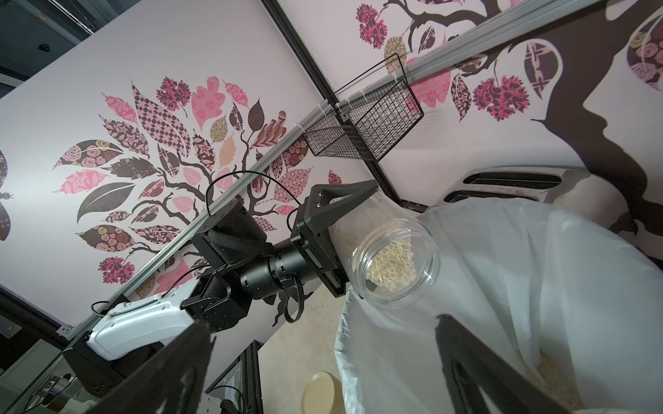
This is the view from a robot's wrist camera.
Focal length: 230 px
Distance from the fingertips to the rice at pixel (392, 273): 120 millimetres.
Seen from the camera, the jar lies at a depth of 198 millimetres.
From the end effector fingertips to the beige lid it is 424 millimetres.
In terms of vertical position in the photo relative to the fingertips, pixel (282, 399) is further down.
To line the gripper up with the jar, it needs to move 54 millimetres to the right.
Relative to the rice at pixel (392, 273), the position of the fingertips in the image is lower.
